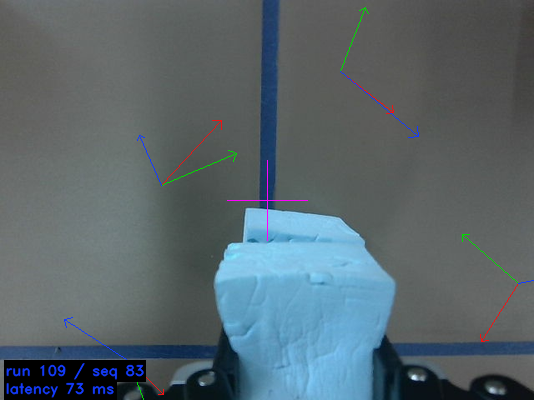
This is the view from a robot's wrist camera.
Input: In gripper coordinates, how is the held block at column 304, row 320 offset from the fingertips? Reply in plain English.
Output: 0.1 cm to the right, 1.5 cm up and 1.5 cm back in the hand's frame.
